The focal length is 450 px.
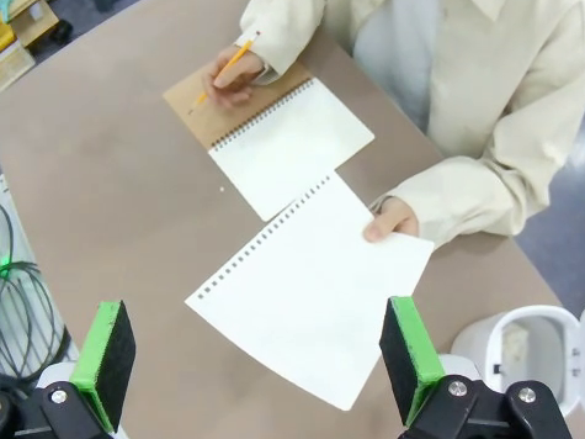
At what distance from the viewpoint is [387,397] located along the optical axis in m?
0.54

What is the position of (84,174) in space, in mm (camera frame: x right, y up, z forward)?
(-326, 68, 647)

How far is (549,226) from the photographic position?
1502 mm

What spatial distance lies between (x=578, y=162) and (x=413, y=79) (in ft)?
4.46

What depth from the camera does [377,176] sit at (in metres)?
0.63

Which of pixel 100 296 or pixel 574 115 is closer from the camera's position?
pixel 574 115

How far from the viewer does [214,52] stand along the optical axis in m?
0.71

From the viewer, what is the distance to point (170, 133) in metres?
0.66

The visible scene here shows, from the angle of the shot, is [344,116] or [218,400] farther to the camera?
[344,116]

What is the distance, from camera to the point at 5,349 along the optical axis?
0.69 m

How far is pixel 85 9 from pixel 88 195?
1797mm

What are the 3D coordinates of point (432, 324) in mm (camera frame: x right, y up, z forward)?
(185, -140, 564)

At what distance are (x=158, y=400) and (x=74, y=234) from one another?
0.27 meters

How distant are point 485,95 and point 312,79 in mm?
276

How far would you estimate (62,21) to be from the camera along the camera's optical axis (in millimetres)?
1762

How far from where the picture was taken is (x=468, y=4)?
18.69 inches

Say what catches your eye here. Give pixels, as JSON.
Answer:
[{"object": "sheet", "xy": [314, 285]}]

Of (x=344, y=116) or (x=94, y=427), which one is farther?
(x=344, y=116)
